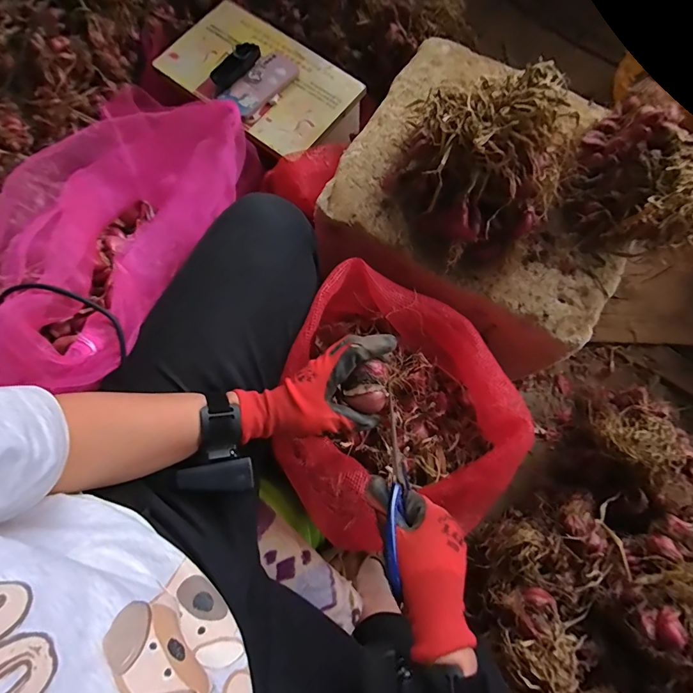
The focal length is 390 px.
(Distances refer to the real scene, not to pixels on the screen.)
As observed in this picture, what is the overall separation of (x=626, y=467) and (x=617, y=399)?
15.2cm

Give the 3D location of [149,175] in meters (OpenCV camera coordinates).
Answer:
(-0.279, -0.242, 0.551)

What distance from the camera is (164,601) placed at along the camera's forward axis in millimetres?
238

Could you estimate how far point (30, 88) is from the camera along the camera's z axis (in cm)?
76.2

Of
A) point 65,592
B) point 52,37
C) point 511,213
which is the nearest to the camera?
point 65,592

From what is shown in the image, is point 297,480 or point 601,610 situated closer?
point 297,480

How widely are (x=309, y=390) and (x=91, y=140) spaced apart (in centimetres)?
44.9

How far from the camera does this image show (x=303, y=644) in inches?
16.83

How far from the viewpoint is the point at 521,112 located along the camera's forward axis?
1.384 ft

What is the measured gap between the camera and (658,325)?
2.726 ft

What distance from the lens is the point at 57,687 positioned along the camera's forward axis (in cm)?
16.9

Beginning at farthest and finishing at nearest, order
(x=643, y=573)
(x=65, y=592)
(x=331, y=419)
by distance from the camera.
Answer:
(x=643, y=573) > (x=331, y=419) > (x=65, y=592)

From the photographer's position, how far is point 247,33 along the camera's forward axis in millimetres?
822

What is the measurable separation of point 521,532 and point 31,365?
0.715m

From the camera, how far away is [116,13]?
797mm

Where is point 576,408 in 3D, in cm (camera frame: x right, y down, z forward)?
(47.4, 12.7, 80.2)

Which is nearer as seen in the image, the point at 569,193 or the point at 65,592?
the point at 65,592

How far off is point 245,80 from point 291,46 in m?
0.145

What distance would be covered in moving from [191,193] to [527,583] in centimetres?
77.6

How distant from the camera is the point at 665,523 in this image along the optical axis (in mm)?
686

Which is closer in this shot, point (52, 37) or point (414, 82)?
point (414, 82)

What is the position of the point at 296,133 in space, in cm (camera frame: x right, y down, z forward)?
(-9.8, -41.7, 76.1)

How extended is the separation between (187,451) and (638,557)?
0.709 metres
